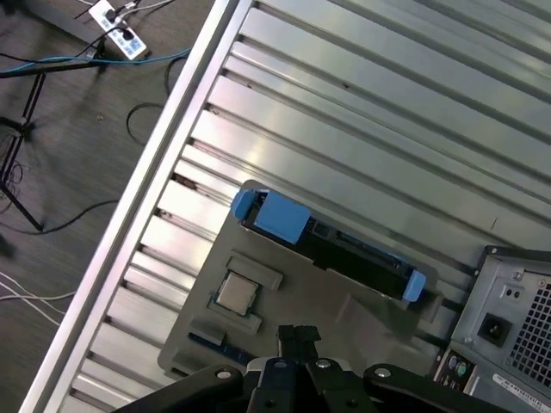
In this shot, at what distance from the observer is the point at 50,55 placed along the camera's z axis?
1.166 metres

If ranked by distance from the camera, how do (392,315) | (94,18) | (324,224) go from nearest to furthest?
(324,224) < (392,315) < (94,18)

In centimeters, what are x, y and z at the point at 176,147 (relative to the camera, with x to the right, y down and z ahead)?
(-9.9, -6.4, 35.0)

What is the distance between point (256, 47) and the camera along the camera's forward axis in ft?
1.169

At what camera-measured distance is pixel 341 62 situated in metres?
0.355

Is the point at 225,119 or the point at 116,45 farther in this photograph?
the point at 116,45

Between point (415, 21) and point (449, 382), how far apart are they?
14.17 inches

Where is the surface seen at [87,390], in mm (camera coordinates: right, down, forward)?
(-188, 182, 341)

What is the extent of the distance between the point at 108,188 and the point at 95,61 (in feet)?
1.413

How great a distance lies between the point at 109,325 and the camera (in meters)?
0.344

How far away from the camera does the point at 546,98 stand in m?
0.355

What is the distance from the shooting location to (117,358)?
34.3cm

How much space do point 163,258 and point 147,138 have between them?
0.963 meters

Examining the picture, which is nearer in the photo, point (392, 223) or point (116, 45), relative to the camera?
point (392, 223)

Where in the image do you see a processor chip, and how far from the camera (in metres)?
[234,293], 0.327 metres

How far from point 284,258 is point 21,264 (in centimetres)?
123.8

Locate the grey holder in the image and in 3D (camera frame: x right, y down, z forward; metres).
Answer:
(362, 302), at (0.088, 0.091, 0.337)

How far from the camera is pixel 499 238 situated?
1.144 ft

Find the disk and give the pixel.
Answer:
[331,244]

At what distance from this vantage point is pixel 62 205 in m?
1.186
